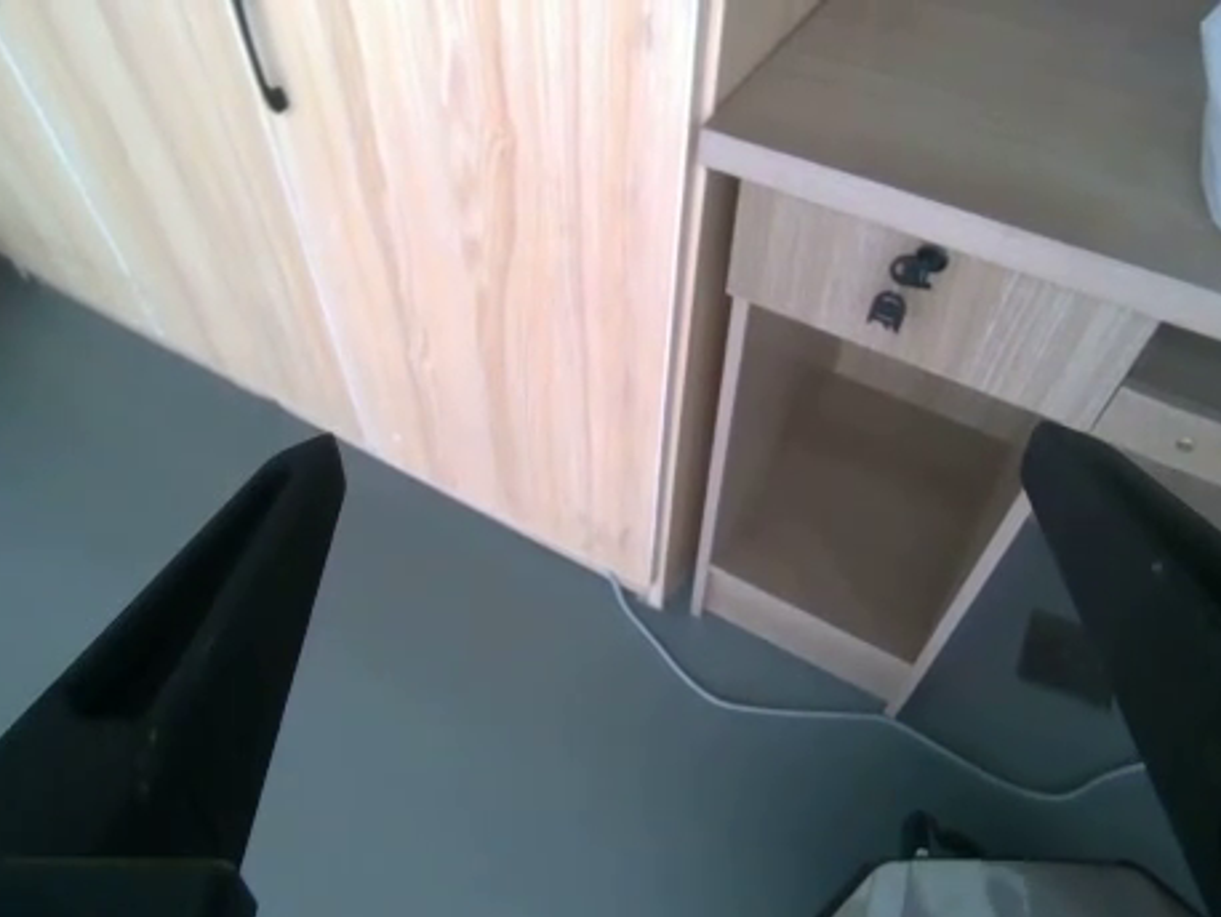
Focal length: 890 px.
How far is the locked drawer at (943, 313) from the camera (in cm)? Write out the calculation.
Real size ≈ 28.6 cm
Edge pixels: (734, 243), (1121, 374)
Size in pixels = sqrt((1121 - 734)^2 + (374 - 243)^2) = 409 px
Depth = focal length * real size / size in pixels = 890 * 28.6 / 409 = 62.2 cm
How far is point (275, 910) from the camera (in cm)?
93.1
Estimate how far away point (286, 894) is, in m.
0.946
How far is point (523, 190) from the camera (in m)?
0.735
